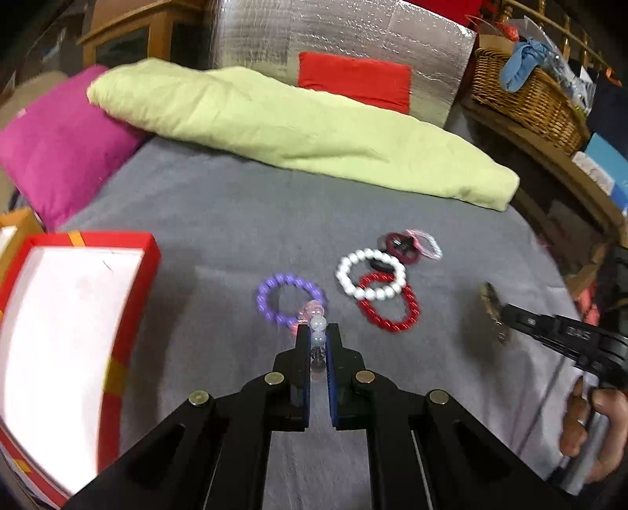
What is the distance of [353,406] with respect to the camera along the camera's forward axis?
0.07 metres

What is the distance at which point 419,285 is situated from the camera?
0.24 m

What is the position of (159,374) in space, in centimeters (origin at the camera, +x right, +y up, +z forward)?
(-11.3, -7.8, 13.8)

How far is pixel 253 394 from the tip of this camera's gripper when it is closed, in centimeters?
6.9

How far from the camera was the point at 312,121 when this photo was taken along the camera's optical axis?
316 millimetres

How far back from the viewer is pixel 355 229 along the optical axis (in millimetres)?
281

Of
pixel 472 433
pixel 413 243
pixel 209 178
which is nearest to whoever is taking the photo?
pixel 472 433

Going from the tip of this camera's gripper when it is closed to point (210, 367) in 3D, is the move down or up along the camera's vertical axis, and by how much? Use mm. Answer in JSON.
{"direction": "down", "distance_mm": 37}

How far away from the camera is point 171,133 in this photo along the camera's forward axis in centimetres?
28.5

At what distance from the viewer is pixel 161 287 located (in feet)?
0.61

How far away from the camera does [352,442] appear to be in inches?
5.23

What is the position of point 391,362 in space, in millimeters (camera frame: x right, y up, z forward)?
(63, -76, 178)

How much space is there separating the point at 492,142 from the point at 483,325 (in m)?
1.01

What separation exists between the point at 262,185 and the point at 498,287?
360 mm

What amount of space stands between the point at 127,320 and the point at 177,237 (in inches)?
4.58

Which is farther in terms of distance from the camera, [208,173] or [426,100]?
[426,100]

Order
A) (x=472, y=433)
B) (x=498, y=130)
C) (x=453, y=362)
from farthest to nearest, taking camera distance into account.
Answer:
(x=498, y=130) → (x=453, y=362) → (x=472, y=433)

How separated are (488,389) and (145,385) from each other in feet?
0.96

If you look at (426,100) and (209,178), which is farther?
(426,100)

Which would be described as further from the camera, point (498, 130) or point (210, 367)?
point (498, 130)

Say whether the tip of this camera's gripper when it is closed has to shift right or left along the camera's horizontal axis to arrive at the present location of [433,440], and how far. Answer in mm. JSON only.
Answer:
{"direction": "right", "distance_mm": 33}

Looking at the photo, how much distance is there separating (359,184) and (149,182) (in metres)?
0.33

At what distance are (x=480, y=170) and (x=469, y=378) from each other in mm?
418

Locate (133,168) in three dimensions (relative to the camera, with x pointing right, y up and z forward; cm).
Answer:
(-30.2, 16.8, 29.3)

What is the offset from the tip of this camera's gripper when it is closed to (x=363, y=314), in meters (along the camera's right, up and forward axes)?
(0.044, -0.005, 0.076)

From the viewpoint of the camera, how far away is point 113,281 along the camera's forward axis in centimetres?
17.1

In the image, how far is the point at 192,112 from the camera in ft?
0.88
